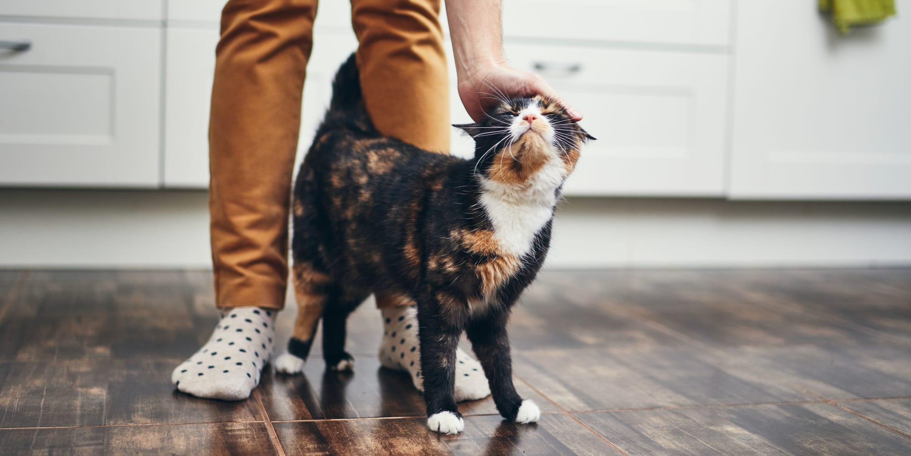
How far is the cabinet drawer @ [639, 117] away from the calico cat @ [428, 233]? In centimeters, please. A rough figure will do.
About 125 centimeters apart.

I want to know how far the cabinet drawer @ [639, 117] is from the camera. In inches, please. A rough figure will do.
The depth is 99 inches.

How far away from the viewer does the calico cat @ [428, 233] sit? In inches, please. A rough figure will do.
The calico cat @ [428, 233] sits about 53 inches away.

